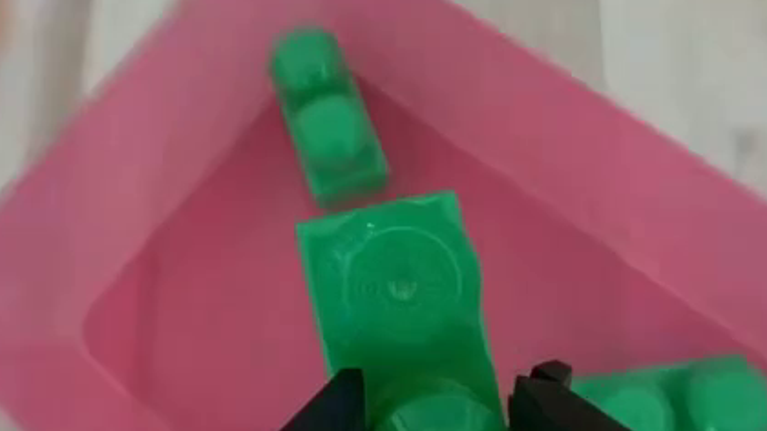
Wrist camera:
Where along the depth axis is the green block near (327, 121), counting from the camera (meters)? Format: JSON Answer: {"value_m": 0.210}
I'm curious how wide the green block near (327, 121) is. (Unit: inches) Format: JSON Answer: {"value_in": 1.1}
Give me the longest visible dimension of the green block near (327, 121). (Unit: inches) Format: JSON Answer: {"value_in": 2.6}
